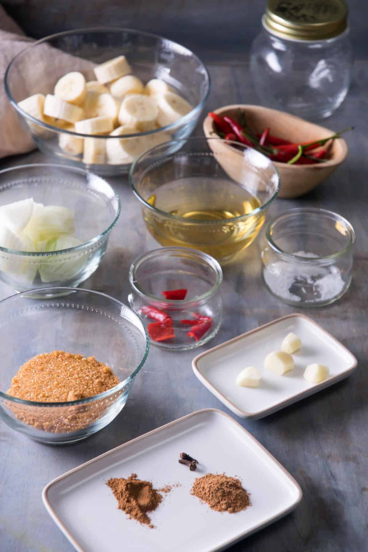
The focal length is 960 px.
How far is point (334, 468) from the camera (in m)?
0.65
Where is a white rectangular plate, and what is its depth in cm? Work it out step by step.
Pixel: (271, 385)
Opposite edges: (202, 381), (347, 350)
Size in pixels = sqrt((347 - 202)**2 + (381 - 350)**2) = 148 px
Real size ~ 10.8 cm
Depth = focal length * real size / size in pixels = 960 * 10.8 / 148 = 70.1 cm
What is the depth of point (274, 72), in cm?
92.7
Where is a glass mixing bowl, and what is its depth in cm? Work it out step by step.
Pixel: (84, 60)
Opposite edges: (6, 89), (208, 80)
Size in pixels = sqrt((208 - 6)**2 + (89 - 80)**2) = 202 px
Real size ~ 19.5 cm
Depth = focal length * real size / size in pixels = 960 * 19.5 / 202 = 92.7 cm
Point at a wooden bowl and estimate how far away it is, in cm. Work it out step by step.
Pixel: (291, 133)
Opposite edges: (206, 117), (336, 168)
Size in pixels = sqrt((336 - 206)**2 + (168 - 117)**2) = 140 px
Real size ~ 12.4 cm
Depth = focal length * real size / size in pixels = 960 * 12.4 / 140 = 85.0 cm
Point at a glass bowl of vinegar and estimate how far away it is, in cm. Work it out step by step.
Pixel: (205, 195)
Opposite edges: (131, 182), (270, 204)
Size in pixels = sqrt((270 - 131)**2 + (204 - 182)**2) = 141 px
Real size ~ 12.0 cm
Depth = focal length * real size / size in pixels = 960 * 12.0 / 141 = 81.7 cm
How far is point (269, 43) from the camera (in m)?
0.92
